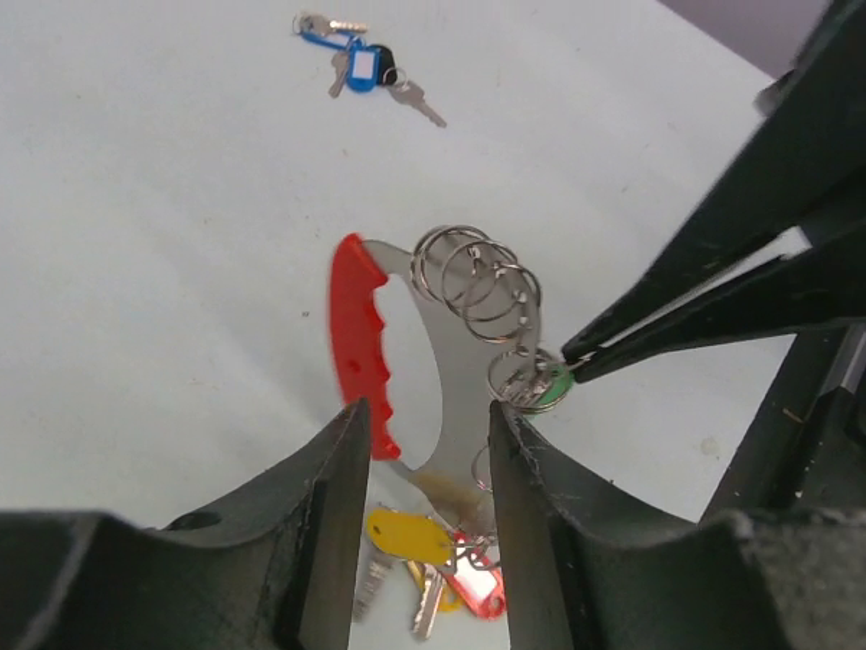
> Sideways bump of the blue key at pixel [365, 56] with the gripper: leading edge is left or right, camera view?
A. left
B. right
A
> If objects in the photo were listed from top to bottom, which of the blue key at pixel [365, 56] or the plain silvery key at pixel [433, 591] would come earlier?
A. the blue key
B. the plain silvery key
A
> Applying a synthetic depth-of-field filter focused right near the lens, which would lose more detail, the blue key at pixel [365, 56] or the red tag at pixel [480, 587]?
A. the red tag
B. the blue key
B
